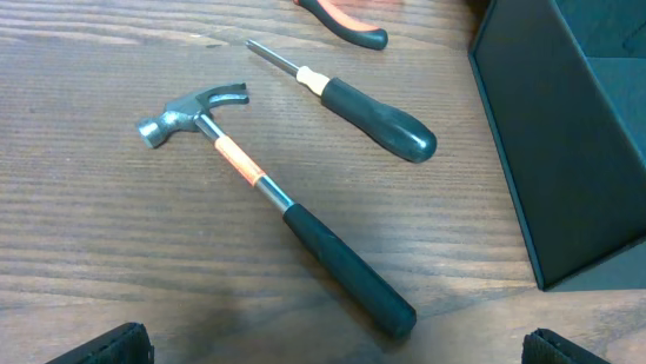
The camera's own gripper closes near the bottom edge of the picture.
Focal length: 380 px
(1) Find the left/right offset of the hammer near <186, 117> relative to the tips of the gripper. [millimeters]
Solution: 86 mm to the left
(2) the black-handled screwdriver near <392, 127> less than 70 mm from the end effector fingertips
Reply YES or NO.
Solution: NO
(3) Lateral offset, tool tip to the red-and-black handle near <364, 34>? [millimeters]
Solution: 17 mm to the right
